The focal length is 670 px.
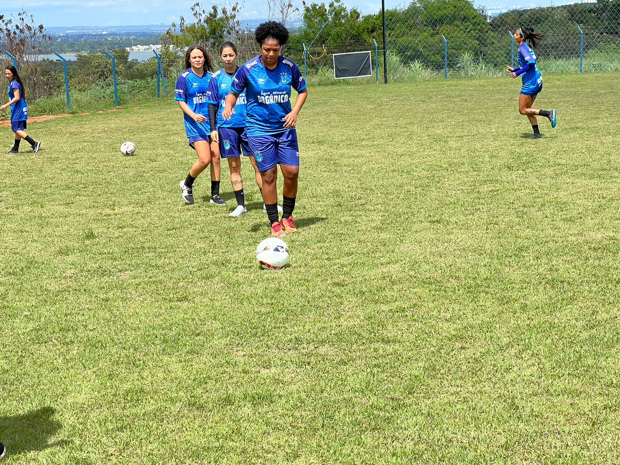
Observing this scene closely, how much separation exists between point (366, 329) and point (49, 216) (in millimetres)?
5423

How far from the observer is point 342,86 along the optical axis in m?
31.0

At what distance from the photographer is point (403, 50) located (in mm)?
35562

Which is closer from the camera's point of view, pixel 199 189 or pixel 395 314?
pixel 395 314

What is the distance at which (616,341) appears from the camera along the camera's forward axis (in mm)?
4188

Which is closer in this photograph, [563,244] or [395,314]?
[395,314]

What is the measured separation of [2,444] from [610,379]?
318cm

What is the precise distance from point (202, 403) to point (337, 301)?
5.59 feet

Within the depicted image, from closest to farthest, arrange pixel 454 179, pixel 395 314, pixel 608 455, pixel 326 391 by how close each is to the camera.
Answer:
pixel 608 455 < pixel 326 391 < pixel 395 314 < pixel 454 179

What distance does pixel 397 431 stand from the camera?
3.31 metres

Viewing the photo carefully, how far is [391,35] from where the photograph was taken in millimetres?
39812

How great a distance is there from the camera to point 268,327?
4660 millimetres

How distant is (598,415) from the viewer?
11.1 ft

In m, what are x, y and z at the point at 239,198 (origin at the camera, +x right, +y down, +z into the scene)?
(-0.86, -0.41, 8.25)

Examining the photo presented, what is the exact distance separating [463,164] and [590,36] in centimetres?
2717

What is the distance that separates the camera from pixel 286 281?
18.4ft

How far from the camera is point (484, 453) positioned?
3.10 m

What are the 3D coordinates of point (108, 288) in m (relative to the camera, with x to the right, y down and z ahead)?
(-1.69, 0.47, 5.65)

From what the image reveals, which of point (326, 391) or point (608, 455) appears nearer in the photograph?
point (608, 455)

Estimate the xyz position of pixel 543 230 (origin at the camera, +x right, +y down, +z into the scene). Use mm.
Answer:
(2345, -21, 6738)

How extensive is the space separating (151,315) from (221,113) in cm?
370

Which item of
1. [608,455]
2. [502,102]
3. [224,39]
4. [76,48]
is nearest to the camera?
[608,455]

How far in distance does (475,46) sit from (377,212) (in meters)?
29.7
